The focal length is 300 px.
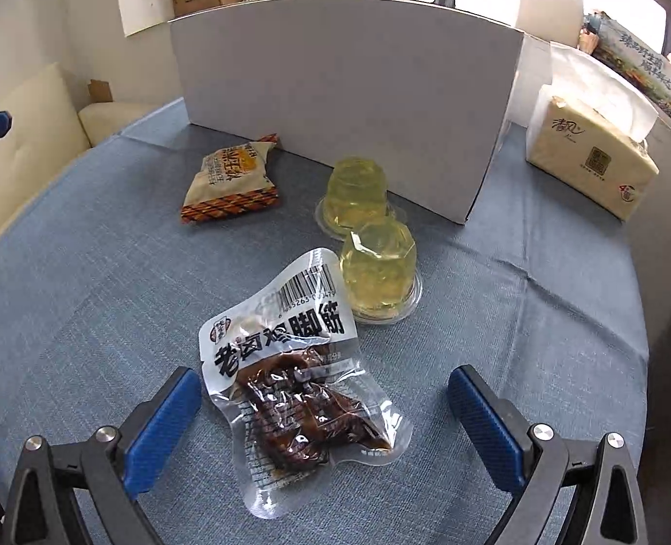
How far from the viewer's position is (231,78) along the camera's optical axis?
0.189m

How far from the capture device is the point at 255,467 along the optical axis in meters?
0.088

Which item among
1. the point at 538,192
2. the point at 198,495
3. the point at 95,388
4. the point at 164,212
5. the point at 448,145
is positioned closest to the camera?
the point at 198,495

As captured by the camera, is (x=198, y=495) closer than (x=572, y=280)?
Yes

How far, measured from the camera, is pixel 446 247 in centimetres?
16.0

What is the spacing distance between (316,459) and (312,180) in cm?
16.3

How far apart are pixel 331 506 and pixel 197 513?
0.052 m

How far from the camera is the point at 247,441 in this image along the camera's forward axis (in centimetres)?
8.9

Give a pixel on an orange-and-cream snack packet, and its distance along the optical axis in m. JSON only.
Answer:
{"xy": [232, 176], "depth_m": 0.167}

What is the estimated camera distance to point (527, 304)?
13.7 centimetres

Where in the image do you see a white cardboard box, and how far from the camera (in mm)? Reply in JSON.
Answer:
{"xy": [342, 108], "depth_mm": 162}

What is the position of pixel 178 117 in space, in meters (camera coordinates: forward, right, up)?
(0.280, -0.180, 0.183)

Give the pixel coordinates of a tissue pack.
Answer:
(590, 157)

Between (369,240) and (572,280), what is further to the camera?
(572,280)

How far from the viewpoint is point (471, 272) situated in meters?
0.149

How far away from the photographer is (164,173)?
20.4 cm

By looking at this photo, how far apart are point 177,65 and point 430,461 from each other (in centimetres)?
35.0

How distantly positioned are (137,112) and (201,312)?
866 mm

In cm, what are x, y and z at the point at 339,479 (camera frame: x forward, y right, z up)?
(9.0, 0.2, -7.5)

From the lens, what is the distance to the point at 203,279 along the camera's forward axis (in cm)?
14.2
